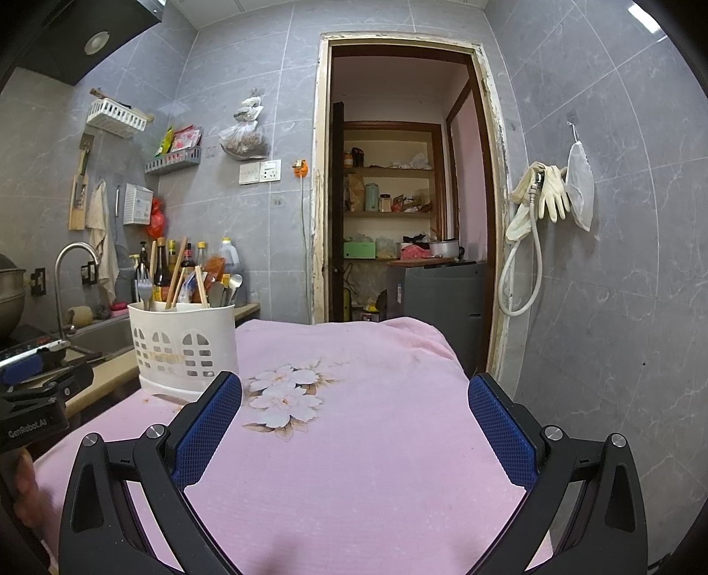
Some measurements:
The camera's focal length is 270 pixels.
<question>Estimate the distance from the camera to pixel (x=547, y=335). No need to be exact.</question>
<answer>31 in</answer>
<question>Estimate the distance from the camera to pixel (x=383, y=239). No need to be exact.</question>
<answer>87 in</answer>
<question>Estimate the distance from the camera to pixel (x=398, y=325). No need to be exact.</question>
<answer>24 in</answer>
<question>Estimate the distance from the camera to pixel (x=496, y=134). No need to be exact.</question>
<answer>34 in</answer>
<question>Estimate the distance from the camera to pixel (x=453, y=206). No need to be exact.</question>
<answer>76 in</answer>
<question>Estimate the distance from the camera to pixel (x=281, y=473). No need to be exact.</question>
<answer>8 in</answer>
<question>How far does pixel (x=170, y=322) lie from the point of view of this shot? No need to be exact.</question>
<answer>11 in</answer>
